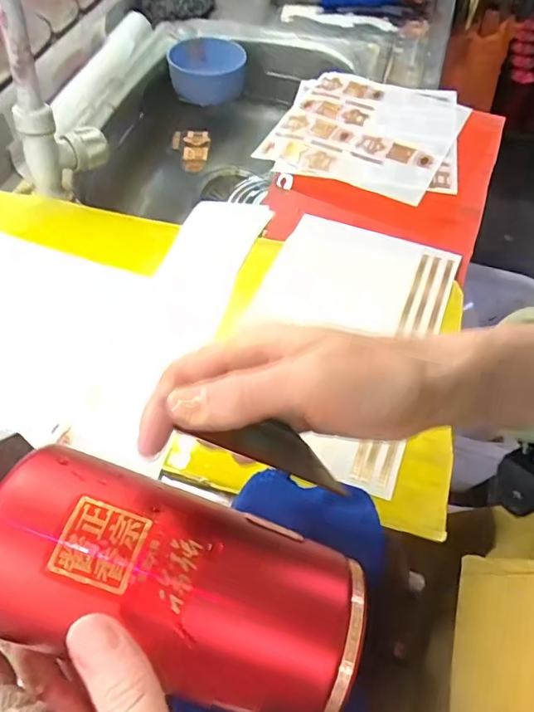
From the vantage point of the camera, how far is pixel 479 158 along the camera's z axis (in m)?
0.566

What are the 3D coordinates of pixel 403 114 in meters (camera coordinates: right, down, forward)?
(0.166, -0.294, 0.615)

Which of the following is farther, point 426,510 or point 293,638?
point 426,510

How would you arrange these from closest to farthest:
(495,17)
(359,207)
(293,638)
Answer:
1. (293,638)
2. (359,207)
3. (495,17)

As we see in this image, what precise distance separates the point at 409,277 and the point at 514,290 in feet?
2.344

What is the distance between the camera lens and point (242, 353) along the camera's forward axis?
0.226 m

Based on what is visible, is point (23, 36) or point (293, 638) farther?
point (23, 36)

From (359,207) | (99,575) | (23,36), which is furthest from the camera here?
(359,207)

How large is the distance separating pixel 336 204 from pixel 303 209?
3.6 centimetres

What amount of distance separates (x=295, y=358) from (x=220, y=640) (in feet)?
0.409

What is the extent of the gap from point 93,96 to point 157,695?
26.11 inches

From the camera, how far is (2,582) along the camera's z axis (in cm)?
21.1

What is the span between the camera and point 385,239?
493 millimetres

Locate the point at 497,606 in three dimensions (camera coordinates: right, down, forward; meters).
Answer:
(0.096, 0.104, 0.211)

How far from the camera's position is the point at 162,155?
743 mm

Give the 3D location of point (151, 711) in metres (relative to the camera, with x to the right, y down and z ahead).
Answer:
(-0.038, 0.116, 0.165)

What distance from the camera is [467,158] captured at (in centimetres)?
56.7

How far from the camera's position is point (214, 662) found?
0.213 m

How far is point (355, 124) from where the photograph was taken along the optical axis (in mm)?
599

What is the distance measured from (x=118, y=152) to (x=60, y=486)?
2.026 ft

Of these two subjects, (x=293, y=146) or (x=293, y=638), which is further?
(x=293, y=146)

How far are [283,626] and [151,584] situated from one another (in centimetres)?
6.4

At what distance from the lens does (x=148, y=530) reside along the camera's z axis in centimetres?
21.4
